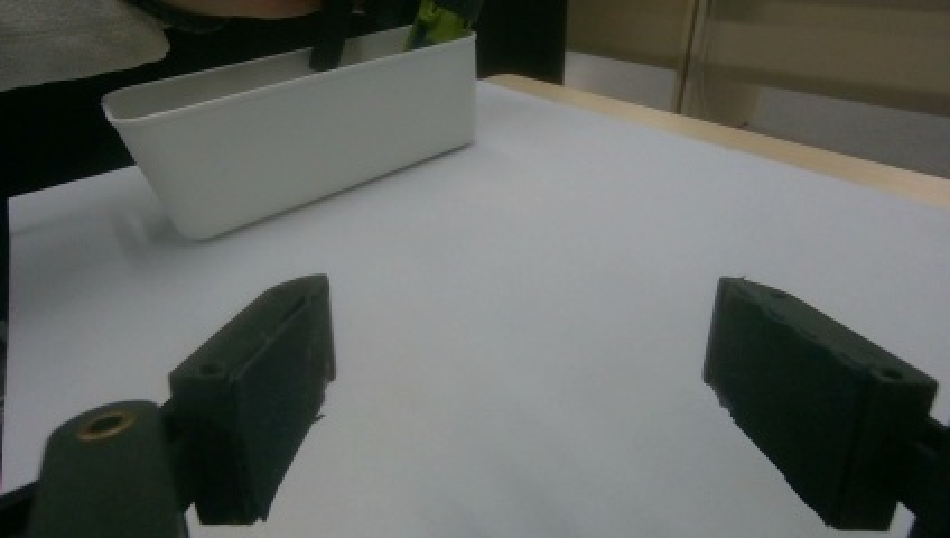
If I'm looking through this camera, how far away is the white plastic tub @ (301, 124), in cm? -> It's roughly 35.0 cm from the lens.
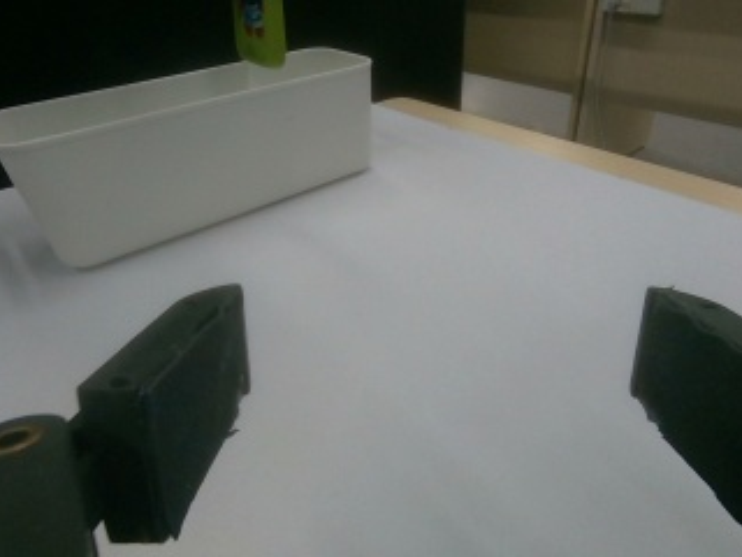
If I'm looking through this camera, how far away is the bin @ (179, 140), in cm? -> It's roughly 34.5 cm from the lens.
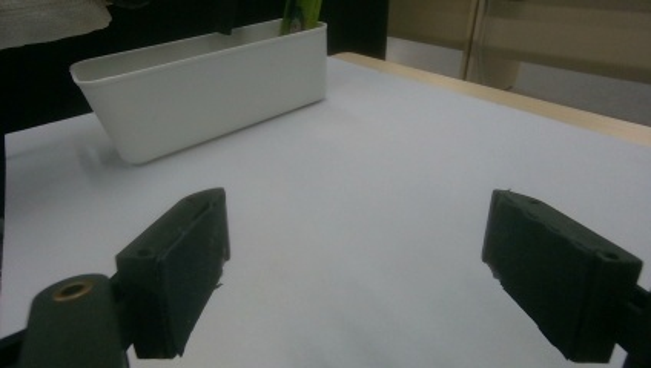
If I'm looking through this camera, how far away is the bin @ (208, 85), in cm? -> It's roughly 35.1 cm from the lens.
